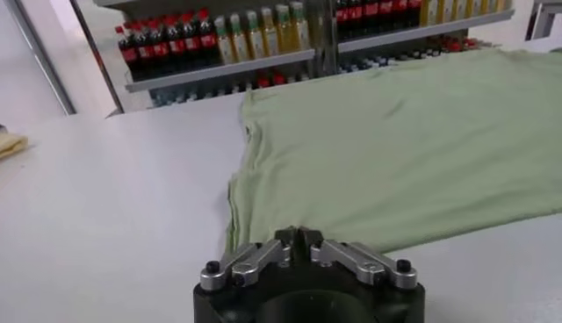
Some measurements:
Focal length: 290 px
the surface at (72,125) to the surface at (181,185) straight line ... 0.36 m
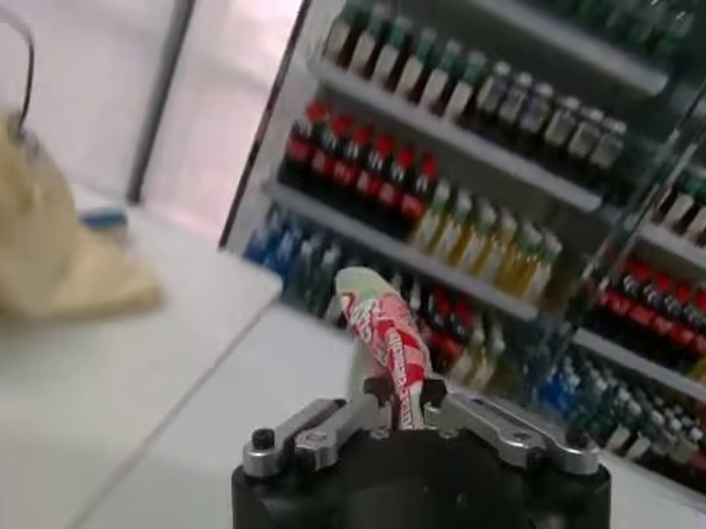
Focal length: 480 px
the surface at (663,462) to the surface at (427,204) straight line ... 1.12 m
